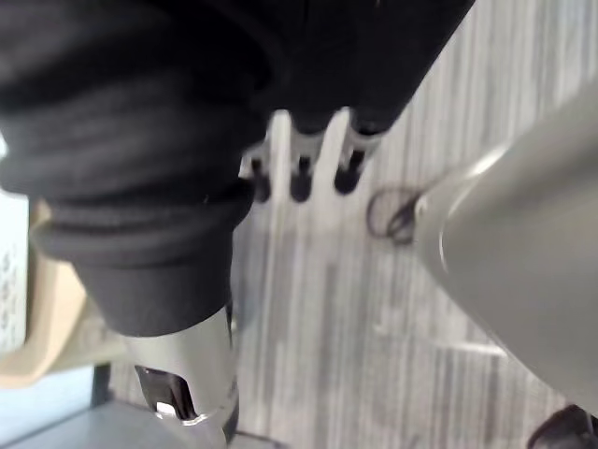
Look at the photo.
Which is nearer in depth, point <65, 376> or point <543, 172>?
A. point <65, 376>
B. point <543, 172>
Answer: B
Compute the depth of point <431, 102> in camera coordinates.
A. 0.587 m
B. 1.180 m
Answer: A
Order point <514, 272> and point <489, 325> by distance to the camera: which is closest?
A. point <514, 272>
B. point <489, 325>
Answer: A
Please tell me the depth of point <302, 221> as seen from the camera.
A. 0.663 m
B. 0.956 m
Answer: A
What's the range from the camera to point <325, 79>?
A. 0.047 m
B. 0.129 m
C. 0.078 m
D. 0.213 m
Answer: C
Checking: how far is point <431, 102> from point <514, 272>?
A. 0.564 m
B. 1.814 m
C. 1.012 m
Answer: A
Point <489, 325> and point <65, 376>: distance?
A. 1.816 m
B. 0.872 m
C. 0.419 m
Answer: B
